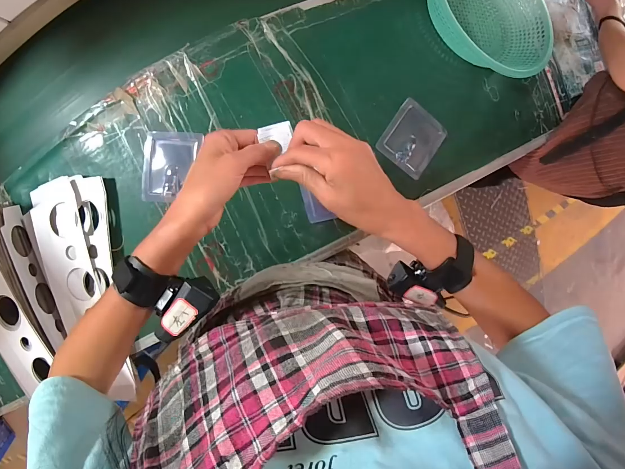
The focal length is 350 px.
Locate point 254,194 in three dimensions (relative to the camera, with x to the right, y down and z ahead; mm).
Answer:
(-92, -64, 547)

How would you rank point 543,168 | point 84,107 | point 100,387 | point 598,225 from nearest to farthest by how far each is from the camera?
point 100,387
point 84,107
point 543,168
point 598,225

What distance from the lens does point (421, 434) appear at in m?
0.17

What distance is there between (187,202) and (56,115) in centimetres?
41.6

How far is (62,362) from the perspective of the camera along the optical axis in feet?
0.80

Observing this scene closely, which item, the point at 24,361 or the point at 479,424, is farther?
the point at 24,361

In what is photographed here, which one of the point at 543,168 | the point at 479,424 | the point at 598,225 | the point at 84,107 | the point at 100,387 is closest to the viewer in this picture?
the point at 479,424

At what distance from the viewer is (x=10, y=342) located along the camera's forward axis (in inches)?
14.26

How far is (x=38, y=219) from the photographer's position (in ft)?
1.44

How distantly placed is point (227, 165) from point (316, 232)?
311 millimetres

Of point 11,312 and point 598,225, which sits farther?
point 598,225

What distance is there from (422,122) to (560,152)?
0.35 meters

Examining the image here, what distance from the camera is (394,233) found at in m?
0.31

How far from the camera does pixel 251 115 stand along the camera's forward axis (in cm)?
51.9

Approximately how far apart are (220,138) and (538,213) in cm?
171.3

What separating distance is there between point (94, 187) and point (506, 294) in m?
0.59

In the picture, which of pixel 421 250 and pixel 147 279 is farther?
pixel 421 250

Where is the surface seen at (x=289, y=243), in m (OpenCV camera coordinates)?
(-0.038, 0.015, 0.576)

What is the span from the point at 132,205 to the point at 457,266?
0.49m

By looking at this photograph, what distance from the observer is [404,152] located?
1.865 ft

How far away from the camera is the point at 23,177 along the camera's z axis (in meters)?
0.46

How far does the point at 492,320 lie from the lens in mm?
323

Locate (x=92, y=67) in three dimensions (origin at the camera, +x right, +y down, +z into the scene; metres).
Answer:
(-0.363, -0.289, 0.447)
